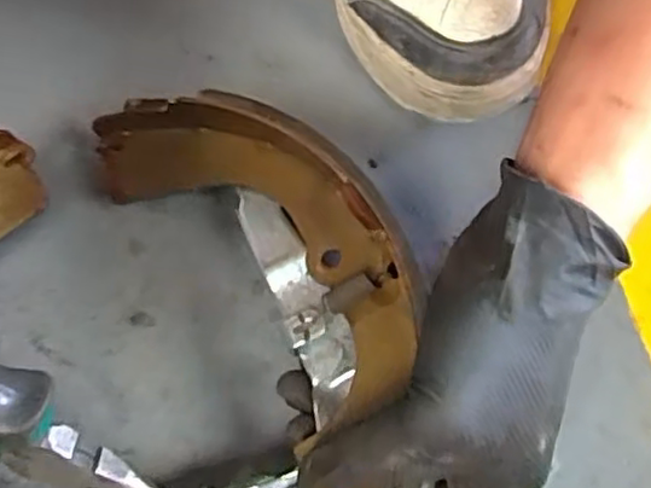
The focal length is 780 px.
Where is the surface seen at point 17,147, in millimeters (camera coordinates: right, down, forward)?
(-144, -45, 384)

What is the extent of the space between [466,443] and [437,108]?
0.18 metres

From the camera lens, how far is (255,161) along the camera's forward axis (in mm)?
363

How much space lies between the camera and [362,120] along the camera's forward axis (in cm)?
40.8

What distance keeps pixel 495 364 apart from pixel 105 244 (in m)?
0.22

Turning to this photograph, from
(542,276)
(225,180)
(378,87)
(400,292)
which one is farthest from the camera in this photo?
(378,87)

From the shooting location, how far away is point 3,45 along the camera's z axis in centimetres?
46.1

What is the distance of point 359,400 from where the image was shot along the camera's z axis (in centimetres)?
31.2

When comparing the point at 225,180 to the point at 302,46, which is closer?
the point at 225,180

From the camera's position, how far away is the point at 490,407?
0.26 m

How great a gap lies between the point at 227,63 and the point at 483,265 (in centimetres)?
21.6

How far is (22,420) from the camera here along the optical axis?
23.4 cm

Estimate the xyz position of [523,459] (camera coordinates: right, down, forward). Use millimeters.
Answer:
(70, 77, 272)

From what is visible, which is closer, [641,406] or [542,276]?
[542,276]

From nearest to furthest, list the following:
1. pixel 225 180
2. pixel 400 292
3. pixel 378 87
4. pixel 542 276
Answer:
pixel 542 276, pixel 400 292, pixel 225 180, pixel 378 87

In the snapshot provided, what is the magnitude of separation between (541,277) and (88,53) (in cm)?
30.3

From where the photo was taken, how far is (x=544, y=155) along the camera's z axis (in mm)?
277

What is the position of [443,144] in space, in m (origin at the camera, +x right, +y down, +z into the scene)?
(0.060, -0.050, 0.393)

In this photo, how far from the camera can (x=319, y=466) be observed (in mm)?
276

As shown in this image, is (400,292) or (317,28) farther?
(317,28)

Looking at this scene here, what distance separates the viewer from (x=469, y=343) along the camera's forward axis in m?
0.26

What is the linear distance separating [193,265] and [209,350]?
44 mm

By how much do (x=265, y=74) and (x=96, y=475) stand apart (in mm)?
234
